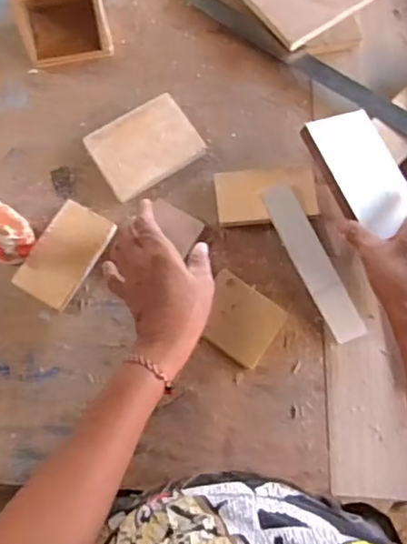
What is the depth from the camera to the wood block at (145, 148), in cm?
59.0
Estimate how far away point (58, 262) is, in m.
0.538
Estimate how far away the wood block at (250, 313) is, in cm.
52.6
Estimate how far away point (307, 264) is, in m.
0.533
